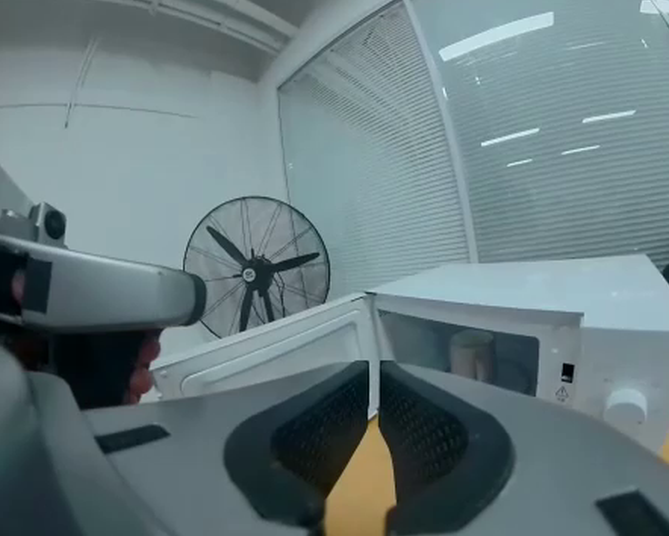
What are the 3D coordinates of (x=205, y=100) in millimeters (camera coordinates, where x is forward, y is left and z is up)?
(1298, 954, 1136)

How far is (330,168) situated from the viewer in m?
1.190

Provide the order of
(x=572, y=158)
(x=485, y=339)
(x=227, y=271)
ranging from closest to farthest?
(x=485, y=339) < (x=572, y=158) < (x=227, y=271)

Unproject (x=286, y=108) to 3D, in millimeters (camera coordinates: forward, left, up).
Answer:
(1364, 360, 1079)

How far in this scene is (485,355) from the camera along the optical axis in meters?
0.322

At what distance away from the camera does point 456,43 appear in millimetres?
609

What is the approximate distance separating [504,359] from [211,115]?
6.534ft

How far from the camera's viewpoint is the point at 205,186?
4.359ft

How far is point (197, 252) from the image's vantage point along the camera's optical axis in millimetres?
1101

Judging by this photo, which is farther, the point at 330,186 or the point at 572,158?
the point at 330,186

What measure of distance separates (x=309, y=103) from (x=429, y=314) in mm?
1447

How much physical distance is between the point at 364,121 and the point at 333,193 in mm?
404

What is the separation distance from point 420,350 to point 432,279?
0.183 meters

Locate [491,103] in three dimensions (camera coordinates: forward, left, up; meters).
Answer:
(0.600, -0.565, 0.614)

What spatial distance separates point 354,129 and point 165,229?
3.873 feet

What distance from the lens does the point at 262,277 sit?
113.4 cm

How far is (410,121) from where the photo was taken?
842 mm

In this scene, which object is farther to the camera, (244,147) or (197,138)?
(244,147)

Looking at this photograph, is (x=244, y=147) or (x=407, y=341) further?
(x=244, y=147)

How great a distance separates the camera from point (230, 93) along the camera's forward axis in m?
1.411

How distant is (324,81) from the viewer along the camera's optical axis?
1114 millimetres

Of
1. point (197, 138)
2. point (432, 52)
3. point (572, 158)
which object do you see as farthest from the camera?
point (197, 138)

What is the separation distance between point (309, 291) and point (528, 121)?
124.2cm
